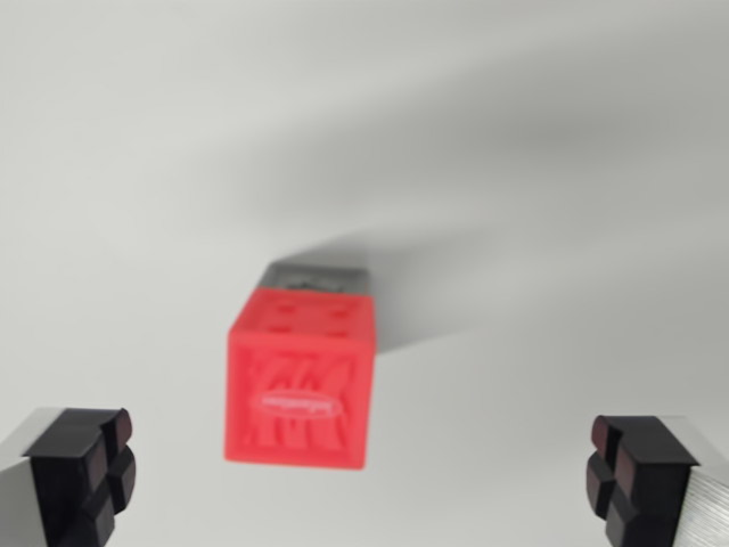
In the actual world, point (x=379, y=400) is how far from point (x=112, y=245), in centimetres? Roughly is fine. 17cm
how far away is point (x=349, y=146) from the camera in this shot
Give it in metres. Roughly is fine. 0.29m
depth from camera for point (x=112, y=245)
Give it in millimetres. 305mm
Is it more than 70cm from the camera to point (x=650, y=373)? no
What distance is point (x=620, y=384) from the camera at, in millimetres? 329mm
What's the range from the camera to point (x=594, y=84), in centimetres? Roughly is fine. 28cm
